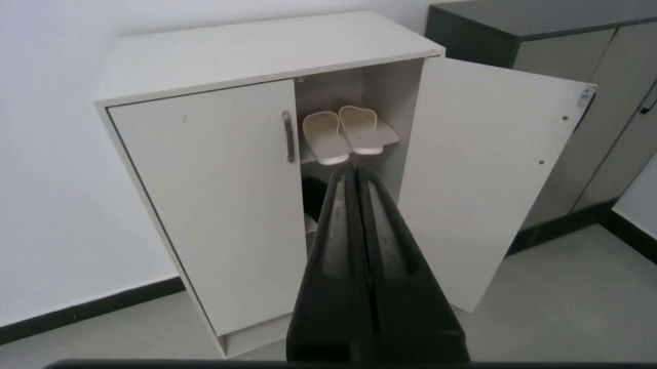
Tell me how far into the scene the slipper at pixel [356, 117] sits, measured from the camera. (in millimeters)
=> 648 millimeters
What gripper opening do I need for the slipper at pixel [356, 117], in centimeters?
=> 6.4 centimeters
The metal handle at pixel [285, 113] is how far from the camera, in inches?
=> 17.8 inches
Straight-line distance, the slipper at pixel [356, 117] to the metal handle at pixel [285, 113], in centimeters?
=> 22.9 centimeters
